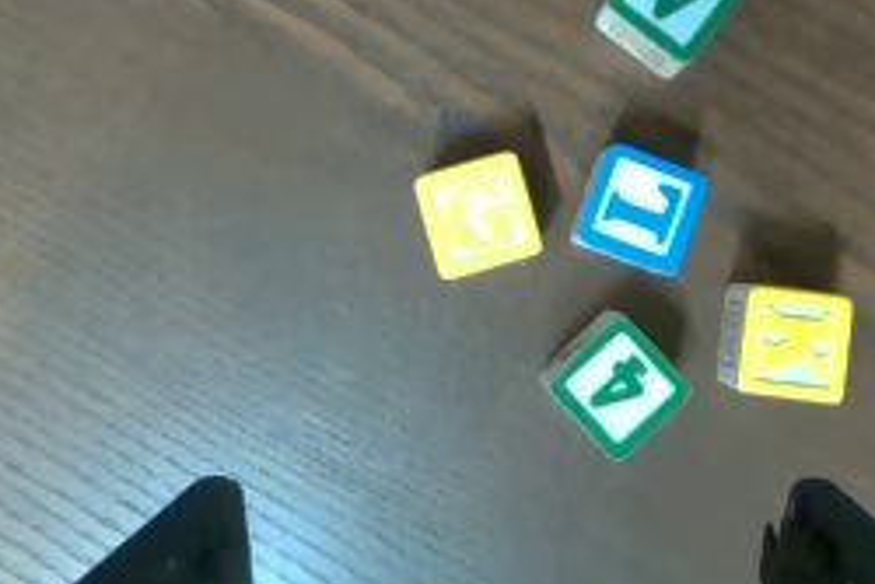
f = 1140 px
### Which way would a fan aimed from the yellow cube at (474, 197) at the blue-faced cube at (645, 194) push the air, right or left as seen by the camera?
right

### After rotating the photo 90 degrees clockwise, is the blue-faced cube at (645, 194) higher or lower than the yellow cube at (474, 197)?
lower

